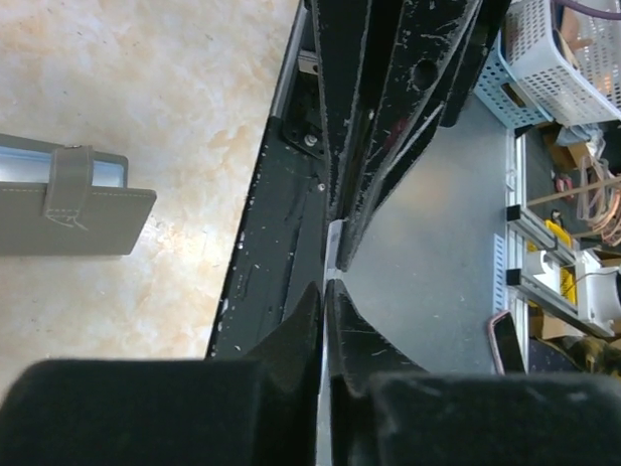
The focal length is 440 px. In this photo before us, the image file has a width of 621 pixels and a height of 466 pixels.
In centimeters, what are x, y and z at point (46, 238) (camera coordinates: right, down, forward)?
(-17.3, 0.3, 29.0)

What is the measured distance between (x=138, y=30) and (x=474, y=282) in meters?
0.562

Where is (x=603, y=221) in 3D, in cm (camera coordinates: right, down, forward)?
(183.4, -6.9, 263.5)

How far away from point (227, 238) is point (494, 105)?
624 millimetres

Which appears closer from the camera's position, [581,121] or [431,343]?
[431,343]

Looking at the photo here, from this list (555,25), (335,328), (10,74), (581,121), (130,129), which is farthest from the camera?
(581,121)

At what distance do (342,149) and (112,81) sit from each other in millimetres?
288

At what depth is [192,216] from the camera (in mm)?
387

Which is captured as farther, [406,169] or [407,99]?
[406,169]

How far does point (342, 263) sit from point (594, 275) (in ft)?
3.106

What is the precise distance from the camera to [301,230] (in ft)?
1.516

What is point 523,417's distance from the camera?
0.101 feet

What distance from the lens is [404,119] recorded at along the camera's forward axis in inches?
5.63

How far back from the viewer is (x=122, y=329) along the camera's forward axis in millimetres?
331

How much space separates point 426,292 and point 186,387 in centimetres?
58.1

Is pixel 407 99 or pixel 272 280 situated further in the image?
pixel 272 280

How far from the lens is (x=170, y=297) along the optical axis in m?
0.361

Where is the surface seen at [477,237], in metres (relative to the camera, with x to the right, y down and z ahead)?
(0.275, 0.007, 0.705)

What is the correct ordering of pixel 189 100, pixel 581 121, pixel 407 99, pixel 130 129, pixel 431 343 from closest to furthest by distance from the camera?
pixel 407 99
pixel 130 129
pixel 189 100
pixel 431 343
pixel 581 121

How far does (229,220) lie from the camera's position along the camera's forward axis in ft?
1.351

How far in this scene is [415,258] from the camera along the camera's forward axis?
58.3 cm

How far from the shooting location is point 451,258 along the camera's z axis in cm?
64.2

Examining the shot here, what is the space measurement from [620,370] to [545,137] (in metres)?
2.776
